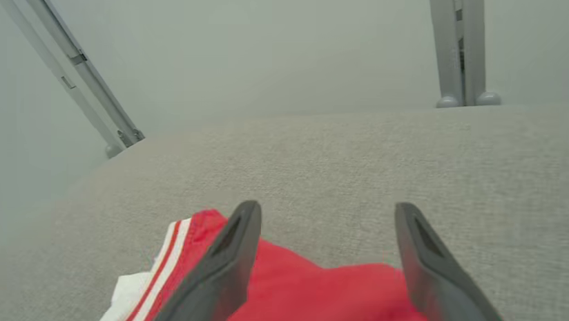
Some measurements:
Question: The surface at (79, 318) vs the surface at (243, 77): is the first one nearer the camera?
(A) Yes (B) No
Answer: (A) Yes

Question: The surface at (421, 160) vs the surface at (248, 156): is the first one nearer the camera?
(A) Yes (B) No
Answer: (A) Yes

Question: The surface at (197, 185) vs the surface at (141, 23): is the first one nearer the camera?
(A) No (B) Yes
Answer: (B) Yes

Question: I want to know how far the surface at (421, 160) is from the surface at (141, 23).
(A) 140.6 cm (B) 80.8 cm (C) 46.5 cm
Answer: (B) 80.8 cm

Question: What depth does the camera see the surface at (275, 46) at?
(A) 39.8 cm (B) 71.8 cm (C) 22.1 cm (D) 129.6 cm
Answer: (B) 71.8 cm

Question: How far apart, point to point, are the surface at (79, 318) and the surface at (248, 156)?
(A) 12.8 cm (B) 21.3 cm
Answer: (B) 21.3 cm

